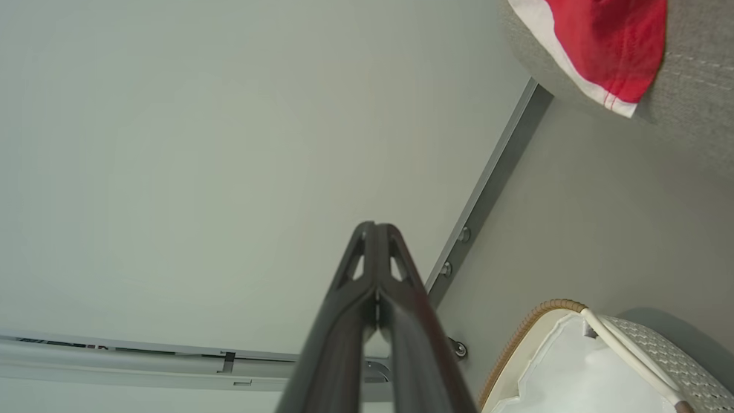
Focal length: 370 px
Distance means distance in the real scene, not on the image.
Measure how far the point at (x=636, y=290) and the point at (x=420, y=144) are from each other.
Roughly 39.1 cm.
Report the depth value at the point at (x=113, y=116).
Roughly 54.4 cm.
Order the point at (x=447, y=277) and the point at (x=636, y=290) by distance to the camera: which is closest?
The point at (x=636, y=290).
